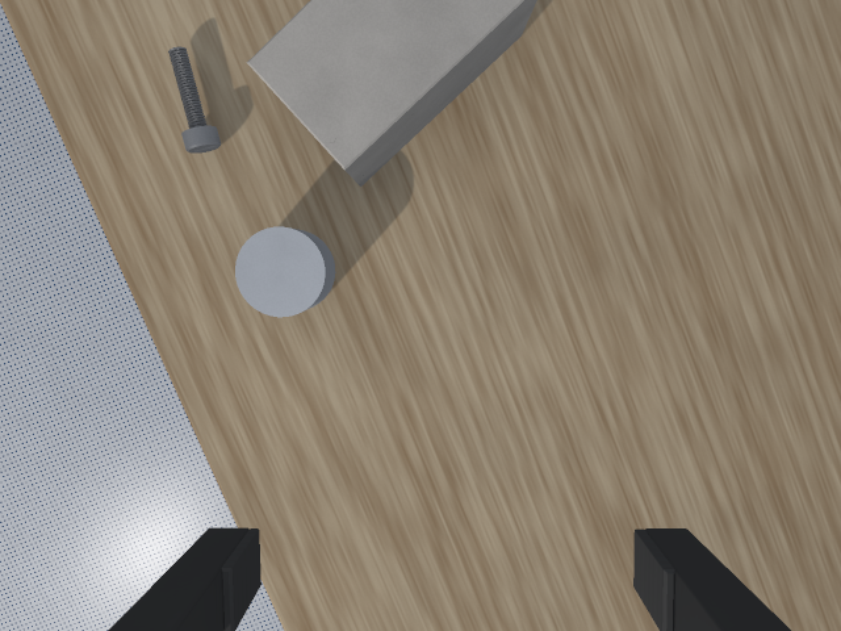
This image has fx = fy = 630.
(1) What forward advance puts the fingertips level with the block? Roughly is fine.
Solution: 11 centimeters
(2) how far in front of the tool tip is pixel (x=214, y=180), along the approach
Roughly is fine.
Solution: 17 centimeters
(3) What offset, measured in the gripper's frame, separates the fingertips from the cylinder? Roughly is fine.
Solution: 7 centimeters left / 5 centimeters up / 14 centimeters forward
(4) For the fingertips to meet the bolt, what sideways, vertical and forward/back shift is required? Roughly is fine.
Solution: 11 centimeters left / 12 centimeters up / 16 centimeters forward
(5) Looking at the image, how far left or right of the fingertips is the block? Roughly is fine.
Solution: 2 centimeters left
